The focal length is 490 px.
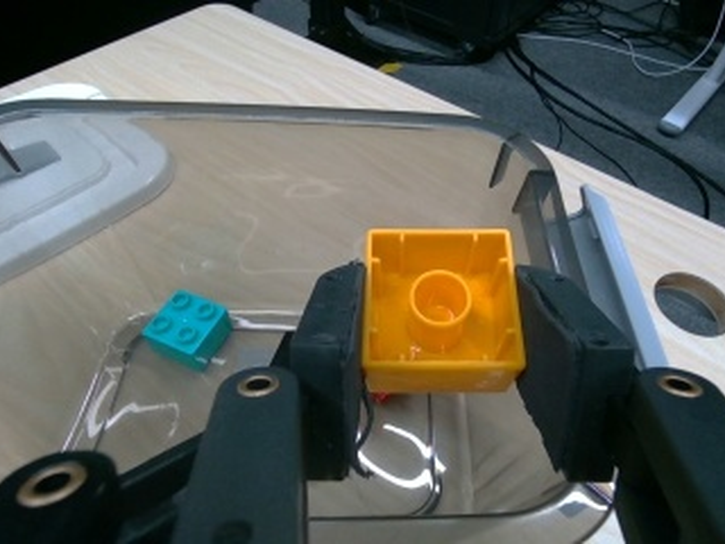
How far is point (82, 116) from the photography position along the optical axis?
212mm

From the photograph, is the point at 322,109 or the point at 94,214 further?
the point at 94,214

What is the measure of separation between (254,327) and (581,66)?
1.785m

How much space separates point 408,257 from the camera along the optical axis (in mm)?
117

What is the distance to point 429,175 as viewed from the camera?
22.1 cm

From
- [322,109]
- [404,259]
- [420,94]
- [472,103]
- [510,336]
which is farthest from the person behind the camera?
[472,103]

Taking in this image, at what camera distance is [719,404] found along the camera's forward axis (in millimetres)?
61

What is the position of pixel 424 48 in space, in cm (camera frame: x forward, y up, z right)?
(170.5, 78.1, 22.0)

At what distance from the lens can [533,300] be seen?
0.087 m

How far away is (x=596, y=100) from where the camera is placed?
1550 mm

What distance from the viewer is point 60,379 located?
0.896 ft

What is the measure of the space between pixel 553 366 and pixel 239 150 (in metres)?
0.181

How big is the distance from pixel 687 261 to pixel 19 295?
1.284ft

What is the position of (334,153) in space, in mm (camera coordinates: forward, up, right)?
(220, 53, -12)

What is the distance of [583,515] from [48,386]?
0.880ft

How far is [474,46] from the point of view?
165.5 centimetres

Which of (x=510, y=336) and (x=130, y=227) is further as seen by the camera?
(x=130, y=227)

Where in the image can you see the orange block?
(440, 309)
